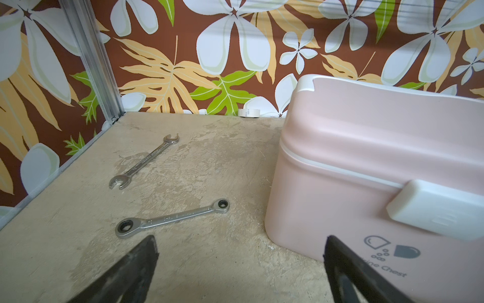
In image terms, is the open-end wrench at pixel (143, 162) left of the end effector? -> Yes
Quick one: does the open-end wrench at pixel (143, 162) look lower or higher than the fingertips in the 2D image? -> Higher
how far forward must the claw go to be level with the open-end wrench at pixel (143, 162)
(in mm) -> 196 millimetres
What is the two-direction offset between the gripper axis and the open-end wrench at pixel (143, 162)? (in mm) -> 172 millimetres to the left / 66 millimetres down
